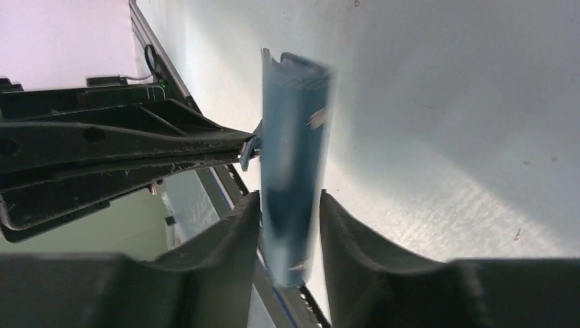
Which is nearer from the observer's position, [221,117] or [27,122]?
[27,122]

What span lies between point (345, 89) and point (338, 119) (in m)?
0.02

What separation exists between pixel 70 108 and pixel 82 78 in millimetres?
702

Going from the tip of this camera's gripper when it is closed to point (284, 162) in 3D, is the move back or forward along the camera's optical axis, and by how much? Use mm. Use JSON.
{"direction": "back", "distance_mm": 34}

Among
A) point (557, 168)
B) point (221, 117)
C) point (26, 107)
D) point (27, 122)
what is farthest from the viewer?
point (221, 117)

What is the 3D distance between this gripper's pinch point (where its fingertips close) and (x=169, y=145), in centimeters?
7.0

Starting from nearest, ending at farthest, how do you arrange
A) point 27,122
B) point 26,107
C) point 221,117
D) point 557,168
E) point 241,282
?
point 241,282 → point 557,168 → point 27,122 → point 26,107 → point 221,117

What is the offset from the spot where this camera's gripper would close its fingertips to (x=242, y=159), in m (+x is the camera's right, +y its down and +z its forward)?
(-0.026, -0.019, 0.013)

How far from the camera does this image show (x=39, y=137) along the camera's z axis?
13.6 centimetres

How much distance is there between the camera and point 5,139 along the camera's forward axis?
0.13m

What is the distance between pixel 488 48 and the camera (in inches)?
4.79

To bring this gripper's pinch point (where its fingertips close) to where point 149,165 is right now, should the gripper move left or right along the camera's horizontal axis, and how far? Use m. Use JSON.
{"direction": "left", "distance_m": 0.075}

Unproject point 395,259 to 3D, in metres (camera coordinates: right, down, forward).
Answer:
(0.024, 0.022, 0.069)

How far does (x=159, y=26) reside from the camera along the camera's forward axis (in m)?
0.51

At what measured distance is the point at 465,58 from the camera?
5.11 inches

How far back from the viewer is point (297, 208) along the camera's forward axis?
123mm

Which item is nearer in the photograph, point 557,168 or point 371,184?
point 557,168

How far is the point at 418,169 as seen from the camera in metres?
0.16

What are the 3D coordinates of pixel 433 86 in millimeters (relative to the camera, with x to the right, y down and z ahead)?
(69, -38, 145)

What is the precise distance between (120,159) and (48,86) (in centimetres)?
75.3

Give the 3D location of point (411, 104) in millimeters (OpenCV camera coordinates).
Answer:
(63, -32, 157)

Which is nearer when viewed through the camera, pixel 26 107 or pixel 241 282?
pixel 241 282

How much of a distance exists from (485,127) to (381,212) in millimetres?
84

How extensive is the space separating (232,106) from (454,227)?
0.27 metres

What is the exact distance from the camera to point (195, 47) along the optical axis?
39.5 cm

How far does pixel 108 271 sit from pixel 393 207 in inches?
6.88

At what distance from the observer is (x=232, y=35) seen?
0.984ft
